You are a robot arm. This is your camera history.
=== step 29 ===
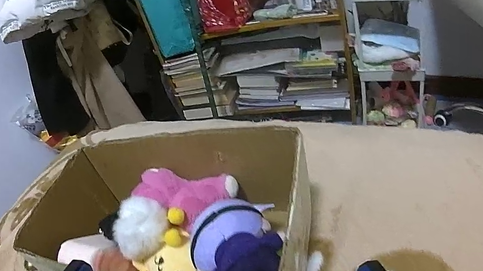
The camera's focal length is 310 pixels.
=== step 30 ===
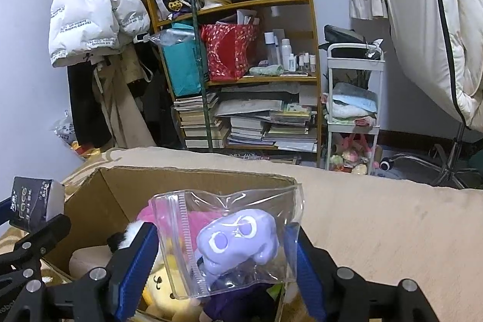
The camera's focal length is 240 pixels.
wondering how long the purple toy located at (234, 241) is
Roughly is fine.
4 cm
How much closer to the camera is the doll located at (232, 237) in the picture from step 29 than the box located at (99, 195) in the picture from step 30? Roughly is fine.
7 cm
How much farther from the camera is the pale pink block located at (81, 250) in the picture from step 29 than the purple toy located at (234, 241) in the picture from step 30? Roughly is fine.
14 cm
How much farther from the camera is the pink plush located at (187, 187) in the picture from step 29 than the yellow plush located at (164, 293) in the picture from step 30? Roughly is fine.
10 cm
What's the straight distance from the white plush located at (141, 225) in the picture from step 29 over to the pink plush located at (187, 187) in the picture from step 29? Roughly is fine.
6 cm
